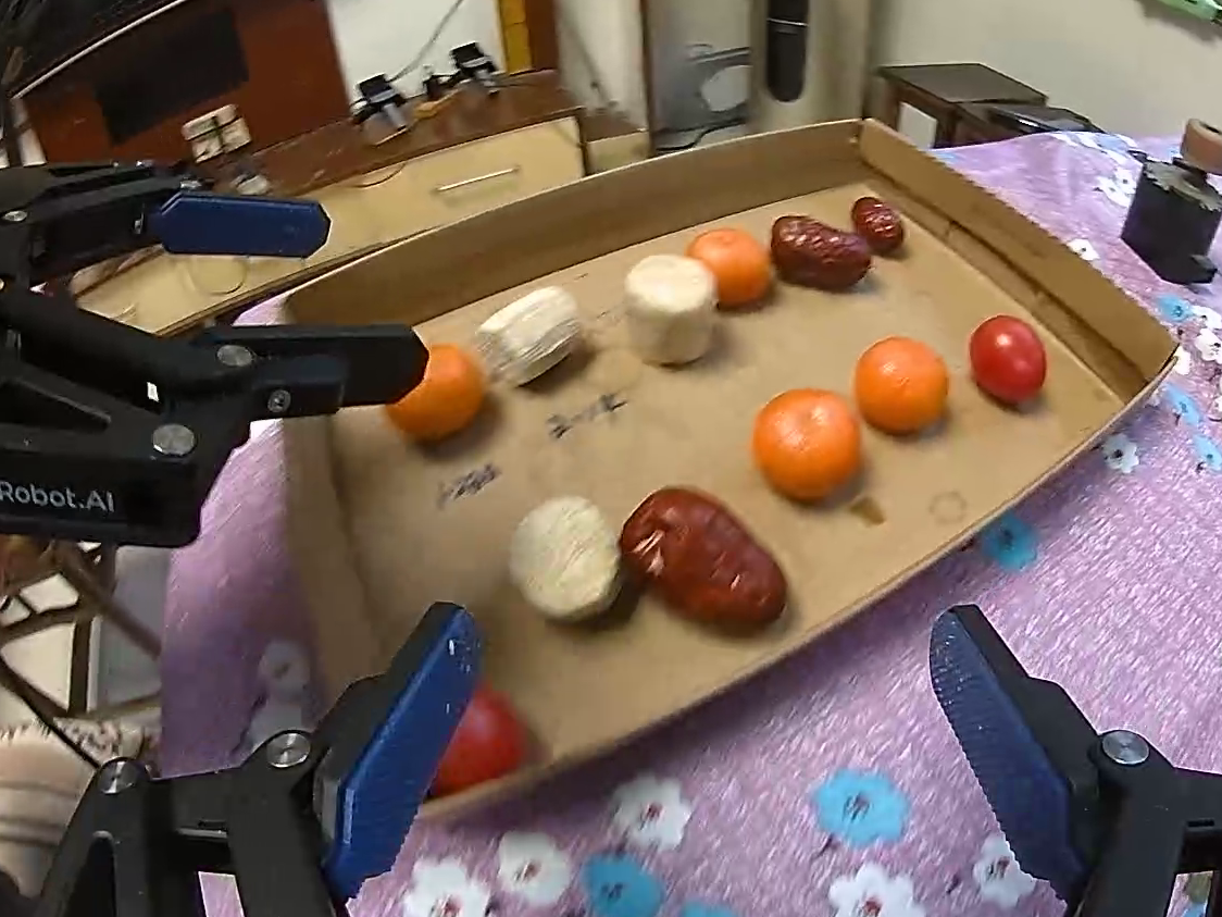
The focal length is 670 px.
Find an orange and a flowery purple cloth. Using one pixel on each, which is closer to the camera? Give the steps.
Orange: at (807, 430), depth ≈ 19.7 cm
Flowery purple cloth: at (783, 891), depth ≈ 13.5 cm
Compare the depths: 13.5 < 19.7
Closer to the camera: flowery purple cloth
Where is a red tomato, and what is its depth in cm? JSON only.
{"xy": [1007, 356], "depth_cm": 22.6}
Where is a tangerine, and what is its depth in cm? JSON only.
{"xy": [445, 400], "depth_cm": 20.7}
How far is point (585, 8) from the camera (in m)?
1.72
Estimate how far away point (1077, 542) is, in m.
0.20
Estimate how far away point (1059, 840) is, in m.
0.06
